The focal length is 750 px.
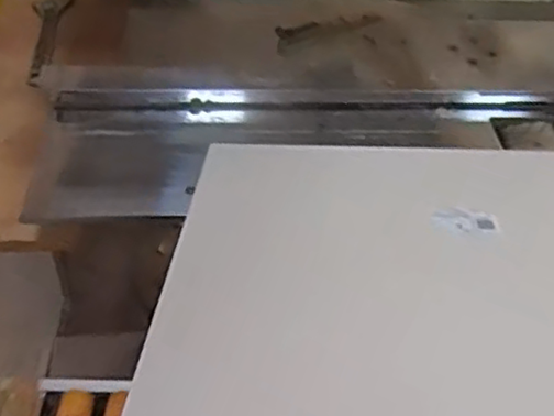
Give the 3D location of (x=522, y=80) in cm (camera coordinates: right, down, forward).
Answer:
(31.4, -16.3, 94.4)

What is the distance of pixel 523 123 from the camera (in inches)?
36.31

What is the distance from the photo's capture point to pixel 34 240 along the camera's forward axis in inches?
34.19

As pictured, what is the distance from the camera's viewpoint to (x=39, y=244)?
2.867 ft

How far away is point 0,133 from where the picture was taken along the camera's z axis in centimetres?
99.1

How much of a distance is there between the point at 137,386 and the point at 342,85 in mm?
524

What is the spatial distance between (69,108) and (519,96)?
21.89 inches

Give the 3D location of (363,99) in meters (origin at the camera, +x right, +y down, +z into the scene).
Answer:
(0.108, -0.136, 0.926)

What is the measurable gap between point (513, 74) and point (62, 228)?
23.21 inches

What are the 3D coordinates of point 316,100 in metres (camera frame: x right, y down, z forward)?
(0.048, -0.133, 0.915)

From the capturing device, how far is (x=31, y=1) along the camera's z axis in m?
1.17

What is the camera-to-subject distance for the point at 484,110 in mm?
927

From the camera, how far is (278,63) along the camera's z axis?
0.94m

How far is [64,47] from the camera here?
1.12 metres

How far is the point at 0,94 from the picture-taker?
1.00 metres
